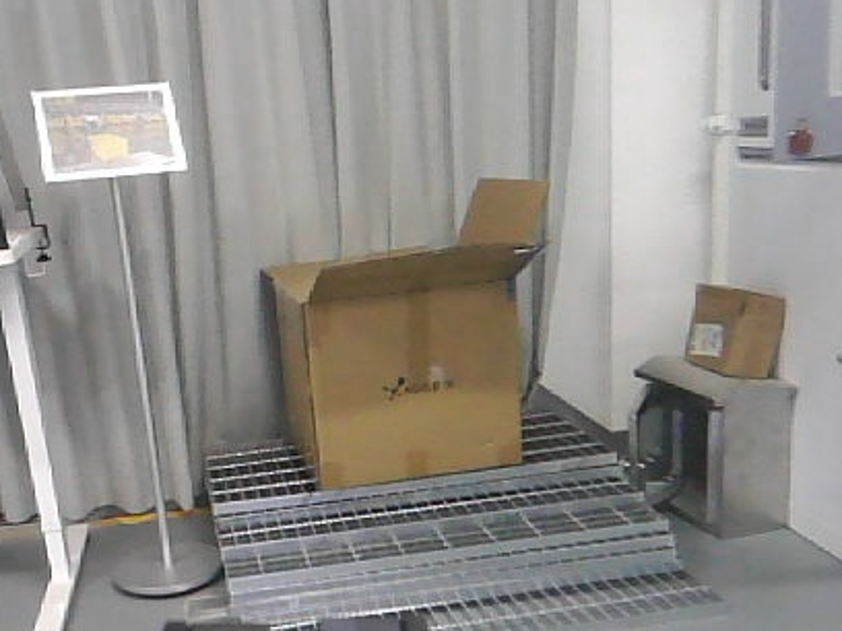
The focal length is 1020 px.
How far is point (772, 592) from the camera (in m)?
2.180
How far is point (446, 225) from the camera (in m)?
2.824
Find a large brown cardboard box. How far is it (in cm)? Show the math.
Location: (735, 333)
Edges: (692, 325), (779, 340)
Size in the image = √((779 − 692)² + (340 − 325)²) = 88 px
Physical size ≈ 20.3 cm
Distance = focal length × physical size ÷ size in the image = 1020 × 20.3 ÷ 88 = 235.3 cm
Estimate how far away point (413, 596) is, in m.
2.166
